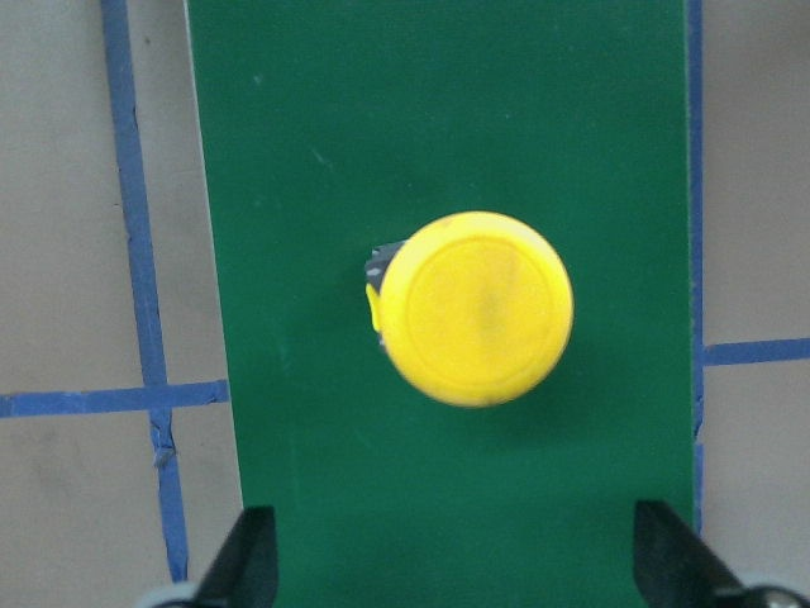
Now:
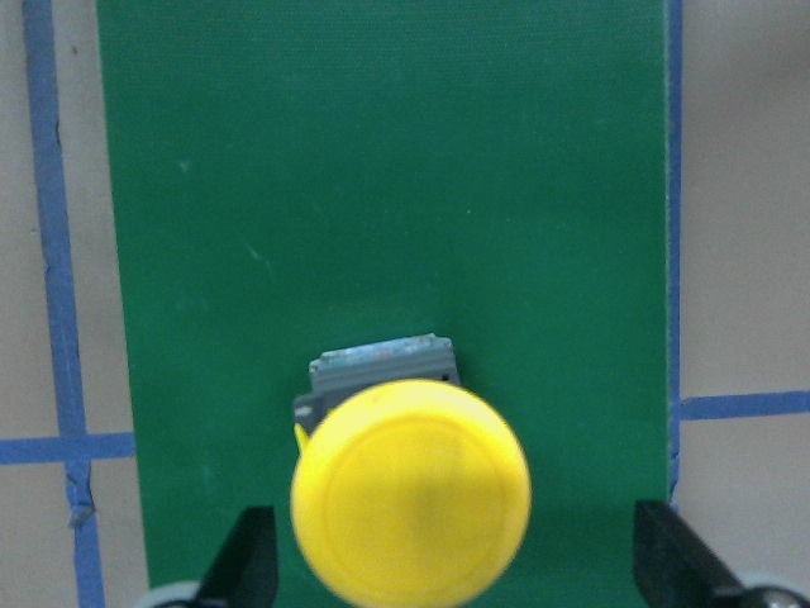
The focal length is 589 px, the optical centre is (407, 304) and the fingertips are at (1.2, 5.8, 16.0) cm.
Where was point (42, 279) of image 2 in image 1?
[125, 248]
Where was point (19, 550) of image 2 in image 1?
[110, 488]
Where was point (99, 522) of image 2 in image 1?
[180, 463]
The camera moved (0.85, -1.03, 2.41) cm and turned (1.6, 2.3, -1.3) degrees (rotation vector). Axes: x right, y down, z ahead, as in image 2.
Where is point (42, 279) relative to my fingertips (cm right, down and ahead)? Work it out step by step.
Same point in image 1: (125, 248)
Lens distortion: small
With the camera's turn undone = (125, 248) rotated by (-1.6, -2.3, 1.3) degrees = (97, 257)
Parallax in x = 97 − 42 = 55 px
Pixels from centre = 97 − 407 = -310 px
Depth = (focal length × move right − pixels from centre × move ahead) / parallax = (589 × 0.85 − (-310) × 2.41) / 55 = (500.65 − (-747.1)) / 55 = 1247.75 / 55 = 22.7 cm
Right of the camera = (x − centre x) × depth / focal length = (42 − 407) × 22.7 / 589 = -14.1 cm
Down from the camera = (y − centre y) × depth / focal length = (279 − 304) × 22.7 / 589 = -1.0 cm
Offset = (right, down, depth) − fingertips = (-14.1, -1.0, 22.7) − (1.2, 5.8, 16.0) = (-15.3, -6.8, 6.7) cm
Is that point where the fingertips would close? no
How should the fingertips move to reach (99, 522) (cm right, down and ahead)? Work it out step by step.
Same point in image 1: (180, 463)
Lens distortion: small
With the camera's turn undone = (180, 463) rotated by (-1.6, -2.3, 1.3) degrees = (147, 478)
Parallax in x = 147 − 99 = 48 px
Pixels from centre = 147 − 407 = -260 px
Depth = (focal length × move right − pixels from centre × move ahead) / parallax = (589 × 0.85 − (-260) × 2.41) / 48 = (500.65 − (-626.6)) / 48 = 1127.25 / 48 = 23.5 cm
Right of the camera = (x − centre x) × depth / focal length = (99 − 407) × 23.5 / 589 = -12.3 cm
Down from the camera = (y − centre y) × depth / focal length = (522 − 304) × 23.5 / 589 = 8.7 cm
Offset = (right, down, depth) − fingertips = (-12.3, 8.7, 23.5) − (1.2, 5.8, 16.0) = (-13.5, 2.9, 7.5) cm
Is that point where the fingertips would close? no
